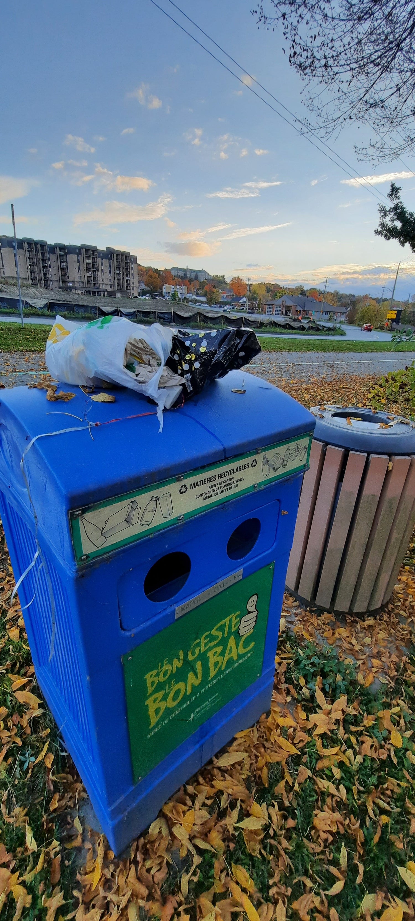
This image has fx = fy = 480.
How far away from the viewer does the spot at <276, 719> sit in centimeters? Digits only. 184
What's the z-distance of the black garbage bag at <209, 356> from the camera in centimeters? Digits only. 126
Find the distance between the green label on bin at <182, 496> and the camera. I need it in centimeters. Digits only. 105
